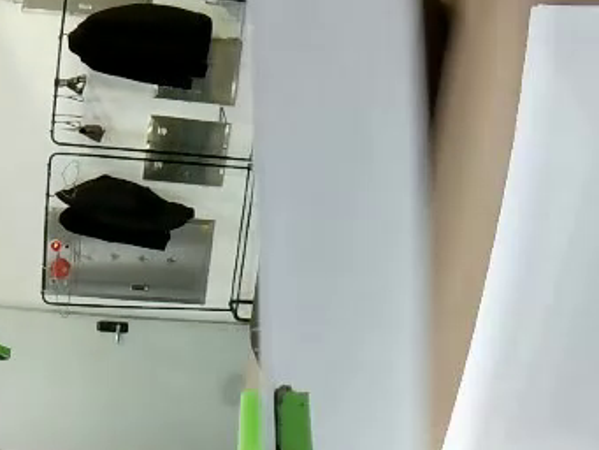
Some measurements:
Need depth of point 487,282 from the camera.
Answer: 31.9 centimetres
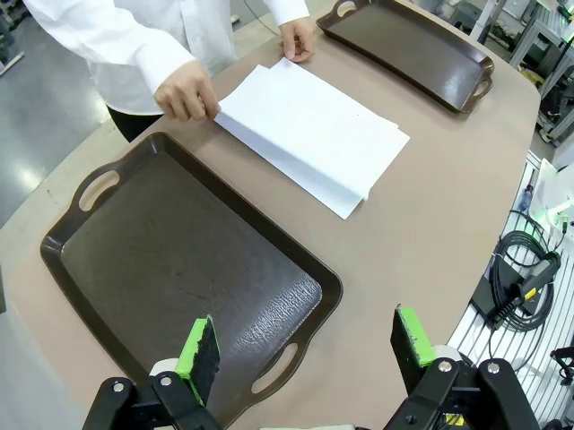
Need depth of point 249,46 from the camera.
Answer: 193.1 centimetres
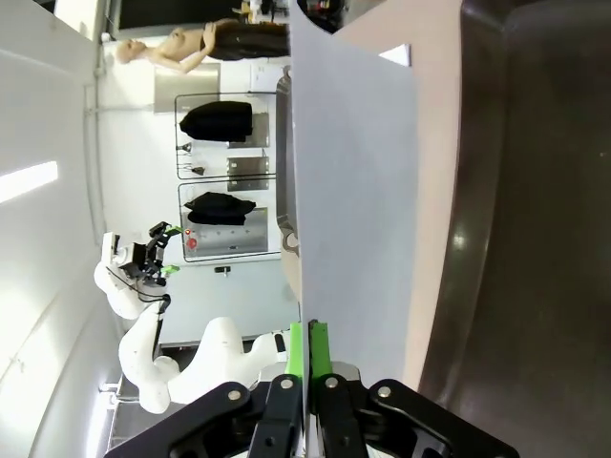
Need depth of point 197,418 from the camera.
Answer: 8.2 centimetres
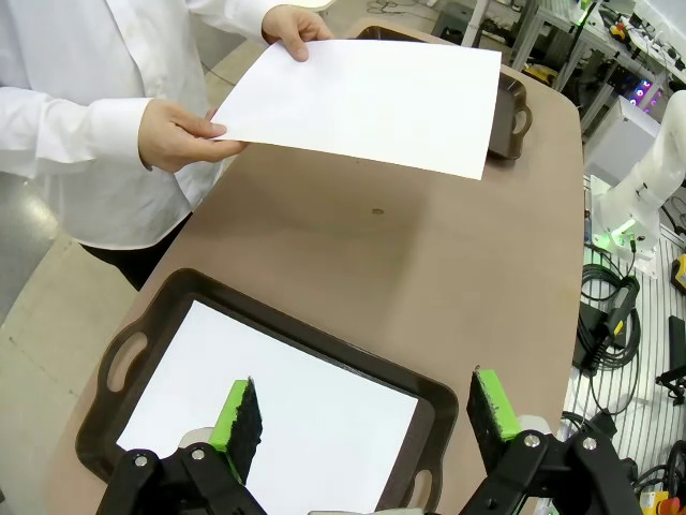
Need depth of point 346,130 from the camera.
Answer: 36.5 centimetres
